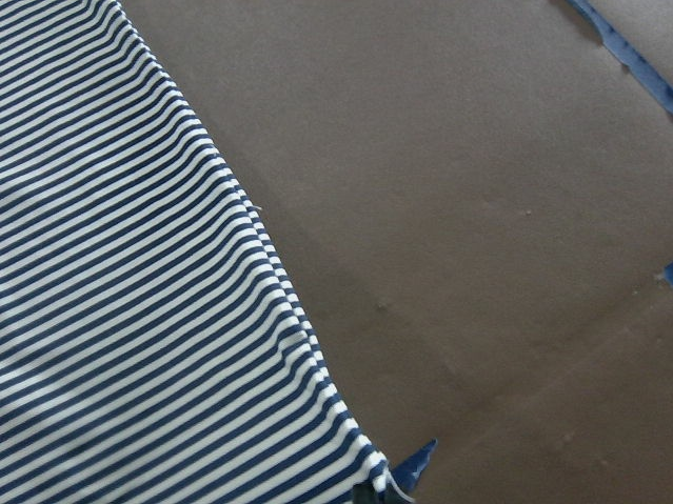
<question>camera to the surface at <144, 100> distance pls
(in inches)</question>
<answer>9.1 in.</answer>
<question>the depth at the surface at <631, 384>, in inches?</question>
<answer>7.6 in.</answer>
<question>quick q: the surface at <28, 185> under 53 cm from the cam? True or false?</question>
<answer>True.</answer>
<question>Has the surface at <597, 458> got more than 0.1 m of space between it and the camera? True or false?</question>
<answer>True.</answer>
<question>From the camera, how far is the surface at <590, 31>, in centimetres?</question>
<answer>23.5 cm.</answer>
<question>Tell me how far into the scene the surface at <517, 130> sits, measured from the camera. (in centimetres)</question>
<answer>22.3 cm.</answer>
